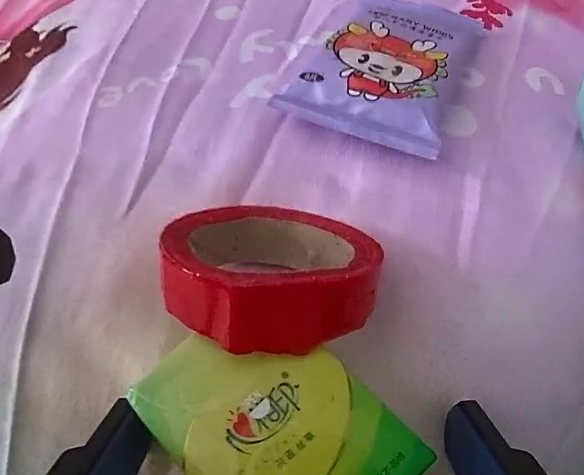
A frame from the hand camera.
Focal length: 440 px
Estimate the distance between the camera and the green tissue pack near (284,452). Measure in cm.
I'd say 8.9 centimeters.
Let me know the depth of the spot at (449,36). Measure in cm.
It's roughly 17.8 centimeters from the lens.
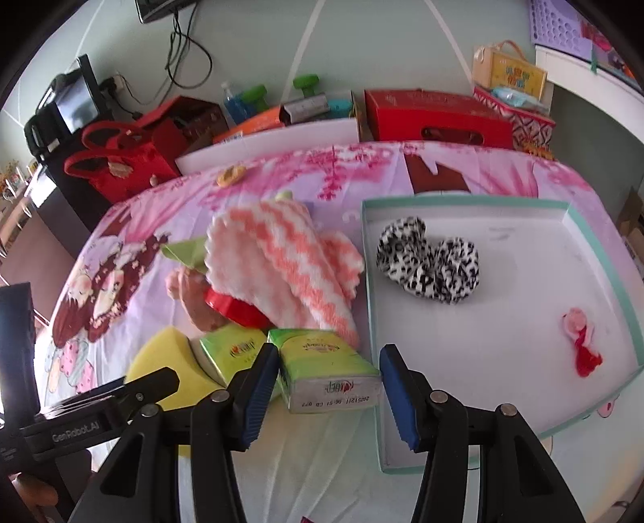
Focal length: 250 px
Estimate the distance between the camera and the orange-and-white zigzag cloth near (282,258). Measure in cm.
I'd say 17.1 centimeters.
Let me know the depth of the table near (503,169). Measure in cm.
It's roughly 29.0 centimeters from the lens.
